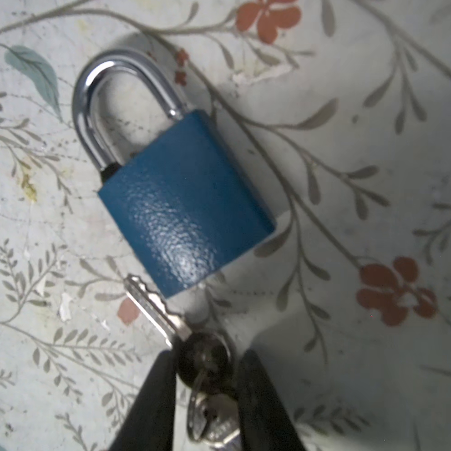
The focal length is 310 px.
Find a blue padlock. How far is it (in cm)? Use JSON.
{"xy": [185, 206], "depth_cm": 7.6}
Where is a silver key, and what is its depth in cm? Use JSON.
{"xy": [170, 324], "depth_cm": 10.0}
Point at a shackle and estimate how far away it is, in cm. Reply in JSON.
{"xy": [116, 60], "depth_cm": 8.1}
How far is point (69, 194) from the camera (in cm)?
10.2
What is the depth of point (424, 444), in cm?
8.5
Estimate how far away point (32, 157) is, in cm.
10.3
